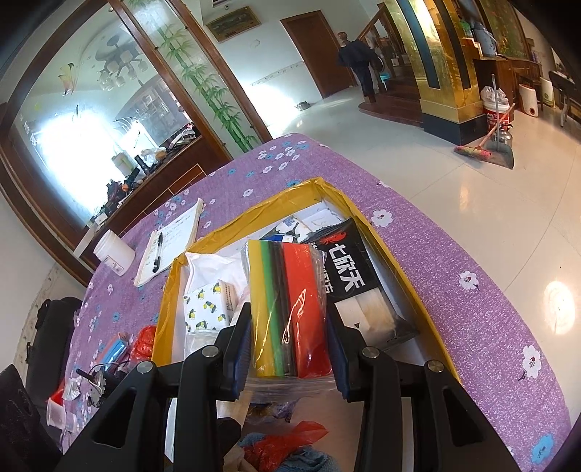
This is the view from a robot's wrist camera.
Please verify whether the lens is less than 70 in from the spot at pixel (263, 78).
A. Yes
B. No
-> B
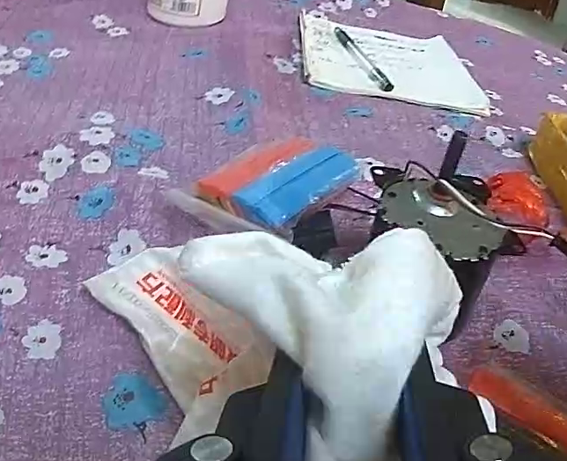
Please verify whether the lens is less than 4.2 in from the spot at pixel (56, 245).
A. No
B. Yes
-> A
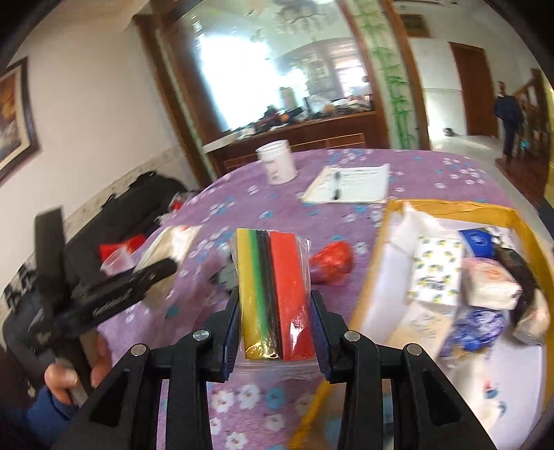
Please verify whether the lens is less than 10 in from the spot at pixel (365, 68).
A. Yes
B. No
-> B
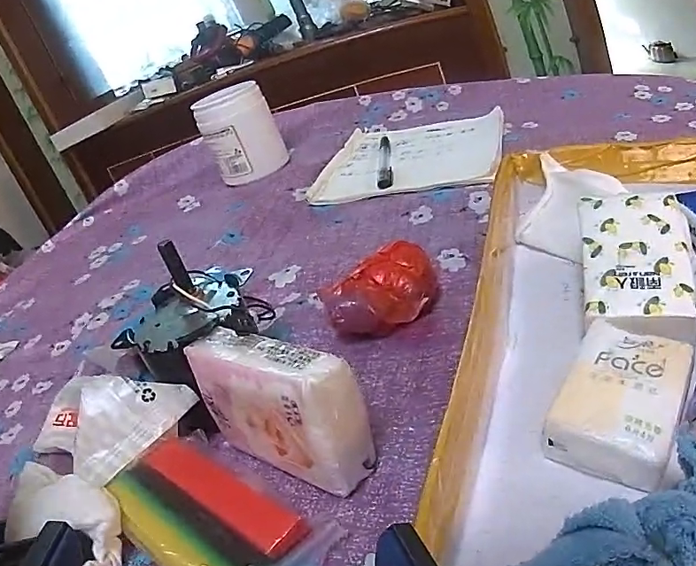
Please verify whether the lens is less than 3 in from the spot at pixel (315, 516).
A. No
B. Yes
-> A
